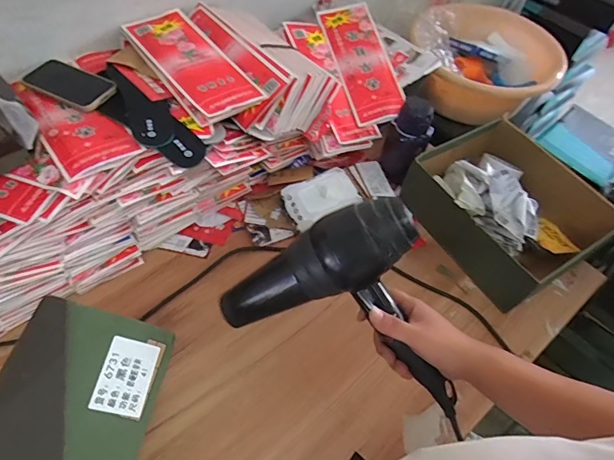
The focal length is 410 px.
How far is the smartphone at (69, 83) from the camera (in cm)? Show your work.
Edges: (29, 72), (106, 101)
True size across the line of sight: about 14.1 cm
Size in pixels = sqrt((106 - 29)^2 + (101 - 72)^2) = 82 px
Distance from the camera = focal length * true size / size in pixels = 410 * 14.1 / 82 = 70.5 cm
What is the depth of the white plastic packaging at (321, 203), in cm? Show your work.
Edges: (287, 212), (350, 178)
True size across the line of sight: about 14.5 cm
Size in pixels = sqrt((350 - 287)^2 + (212 - 178)^2) = 72 px
Distance from the camera = focal length * true size / size in pixels = 410 * 14.5 / 72 = 82.6 cm
